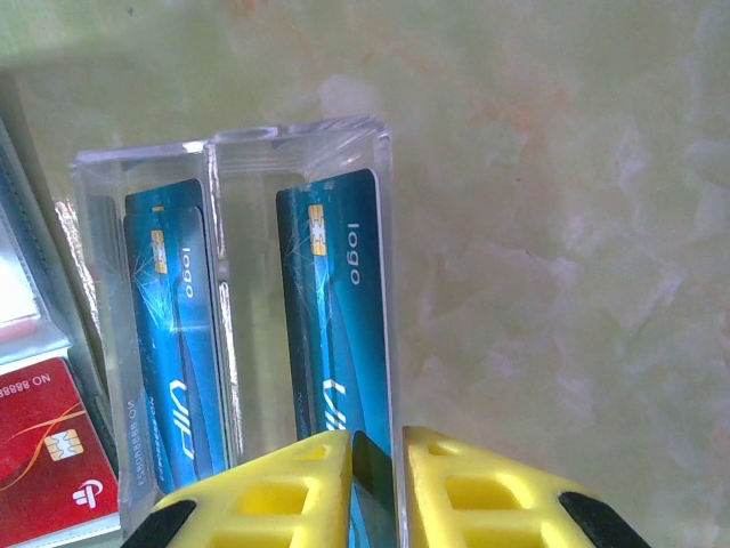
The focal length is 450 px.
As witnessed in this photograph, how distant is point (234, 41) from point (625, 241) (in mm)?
136

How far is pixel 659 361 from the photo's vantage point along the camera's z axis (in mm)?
145

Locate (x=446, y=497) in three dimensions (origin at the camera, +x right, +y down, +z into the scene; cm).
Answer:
(1.1, 3.2, 6.4)

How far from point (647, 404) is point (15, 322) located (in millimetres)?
205

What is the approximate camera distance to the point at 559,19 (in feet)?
0.431

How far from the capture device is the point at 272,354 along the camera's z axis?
139 millimetres

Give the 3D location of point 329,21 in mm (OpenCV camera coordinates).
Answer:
(-12, -76, 132)

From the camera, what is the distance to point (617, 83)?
134 millimetres

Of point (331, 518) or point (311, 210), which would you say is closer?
point (331, 518)

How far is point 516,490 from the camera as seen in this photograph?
0.066 m

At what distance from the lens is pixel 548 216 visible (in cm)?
13.9

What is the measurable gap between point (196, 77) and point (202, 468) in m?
0.113

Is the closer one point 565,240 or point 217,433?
point 217,433

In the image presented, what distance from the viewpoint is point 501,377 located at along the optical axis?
14.6cm

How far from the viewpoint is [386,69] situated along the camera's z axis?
0.133 m

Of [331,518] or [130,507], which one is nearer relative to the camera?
[331,518]

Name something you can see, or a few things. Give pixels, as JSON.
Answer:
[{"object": "clear plastic box", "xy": [297, 143]}]

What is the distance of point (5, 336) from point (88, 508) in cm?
6.1
